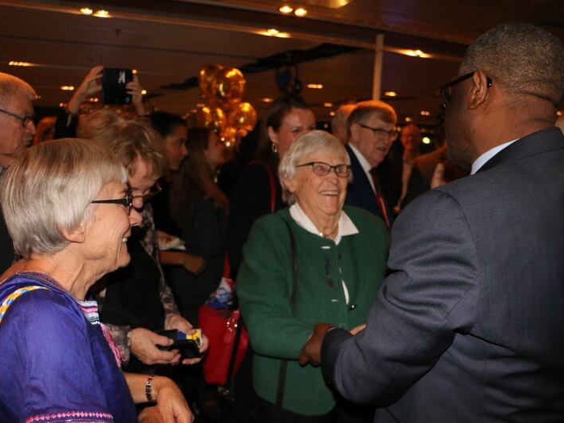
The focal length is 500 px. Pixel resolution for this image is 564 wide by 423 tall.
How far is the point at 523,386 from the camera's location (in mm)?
1207

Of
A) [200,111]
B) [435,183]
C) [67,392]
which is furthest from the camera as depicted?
[200,111]

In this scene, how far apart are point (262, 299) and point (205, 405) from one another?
169 centimetres

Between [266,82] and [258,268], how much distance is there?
9045mm

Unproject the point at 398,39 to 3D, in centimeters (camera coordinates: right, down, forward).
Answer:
(150, -222, 646)

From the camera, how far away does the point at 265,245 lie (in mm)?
2109

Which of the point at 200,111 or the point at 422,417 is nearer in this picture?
the point at 422,417

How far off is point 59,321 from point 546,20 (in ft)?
19.9

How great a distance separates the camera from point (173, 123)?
4350 millimetres

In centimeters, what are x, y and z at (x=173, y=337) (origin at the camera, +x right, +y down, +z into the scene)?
(-43, 51, 204)

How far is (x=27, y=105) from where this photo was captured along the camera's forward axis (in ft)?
8.66

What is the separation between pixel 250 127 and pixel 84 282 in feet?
17.6

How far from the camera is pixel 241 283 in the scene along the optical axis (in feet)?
6.97

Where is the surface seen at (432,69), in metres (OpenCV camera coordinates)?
(2.64, -2.48, 8.75)

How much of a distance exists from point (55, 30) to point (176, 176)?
3.56m

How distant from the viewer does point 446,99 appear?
4.94ft

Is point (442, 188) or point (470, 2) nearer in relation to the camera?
point (442, 188)

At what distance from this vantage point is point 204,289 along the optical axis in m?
3.69

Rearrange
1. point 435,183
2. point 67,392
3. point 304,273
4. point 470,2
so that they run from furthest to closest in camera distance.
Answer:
point 470,2 → point 435,183 → point 304,273 → point 67,392

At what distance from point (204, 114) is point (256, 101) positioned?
7597 mm

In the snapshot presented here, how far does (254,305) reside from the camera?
6.69ft

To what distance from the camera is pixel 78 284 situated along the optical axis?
4.48 ft

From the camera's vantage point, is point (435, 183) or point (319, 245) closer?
point (319, 245)
